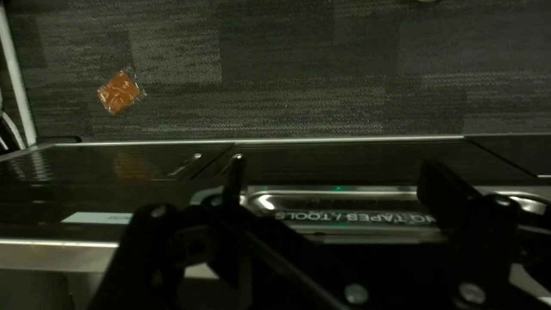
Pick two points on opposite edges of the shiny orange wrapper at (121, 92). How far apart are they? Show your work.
Physical span ≈ 11.8 cm
Endpoints: (112, 77), (130, 106)
Span in pixels = sqrt((130 - 112)^2 + (106 - 77)^2) = 34 px
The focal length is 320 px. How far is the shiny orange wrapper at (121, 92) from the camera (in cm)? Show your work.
Depth = focal length * physical span / span in pixels = 320 * 11.8 / 34 = 111.1 cm
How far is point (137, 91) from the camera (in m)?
1.14
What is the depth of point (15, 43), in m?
1.16
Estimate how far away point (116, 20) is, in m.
1.08
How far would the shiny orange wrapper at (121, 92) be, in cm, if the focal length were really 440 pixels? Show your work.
Depth = focal length * physical span / span in pixels = 440 * 11.8 / 34 = 152.7 cm
